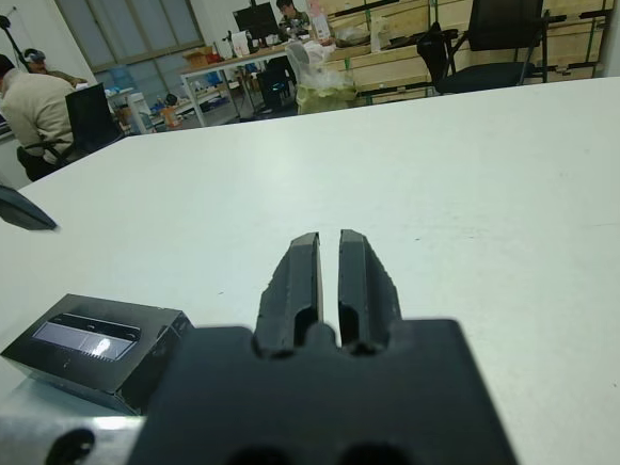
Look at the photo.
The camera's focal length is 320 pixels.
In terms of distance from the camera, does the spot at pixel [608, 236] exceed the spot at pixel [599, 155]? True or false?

False

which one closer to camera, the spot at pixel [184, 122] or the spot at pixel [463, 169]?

Between the spot at pixel [184, 122] and the spot at pixel [463, 169], the one closer to the camera is the spot at pixel [463, 169].

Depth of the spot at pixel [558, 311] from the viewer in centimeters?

The camera is separated from the spot at pixel [558, 311] by 15.8 cm.

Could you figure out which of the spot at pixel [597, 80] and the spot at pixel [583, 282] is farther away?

Between the spot at pixel [597, 80] and the spot at pixel [583, 282], the greater distance from the camera belongs to the spot at pixel [597, 80].

